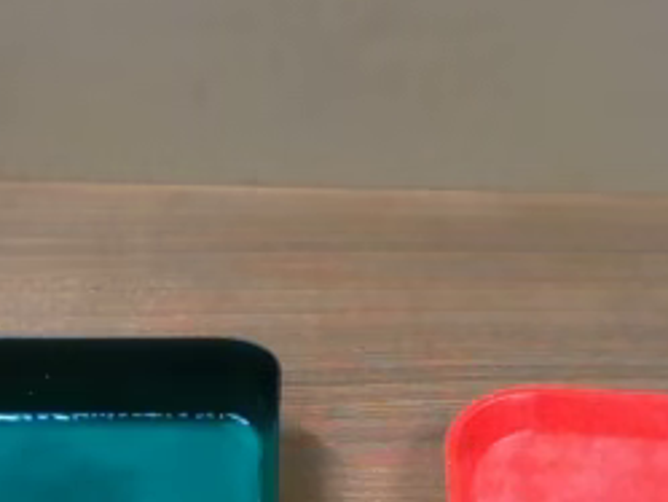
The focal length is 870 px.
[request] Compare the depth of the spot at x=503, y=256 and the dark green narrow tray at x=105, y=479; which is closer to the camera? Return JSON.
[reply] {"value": "dark green narrow tray at x=105, y=479"}
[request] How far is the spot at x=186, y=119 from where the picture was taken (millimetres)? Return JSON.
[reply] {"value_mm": 595}
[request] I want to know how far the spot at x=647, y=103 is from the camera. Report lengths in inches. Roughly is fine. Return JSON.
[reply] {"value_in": 23}
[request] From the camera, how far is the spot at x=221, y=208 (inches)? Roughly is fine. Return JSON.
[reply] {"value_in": 23}
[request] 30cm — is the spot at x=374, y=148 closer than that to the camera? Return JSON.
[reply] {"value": false}
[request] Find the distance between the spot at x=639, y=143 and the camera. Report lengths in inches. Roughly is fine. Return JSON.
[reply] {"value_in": 24}
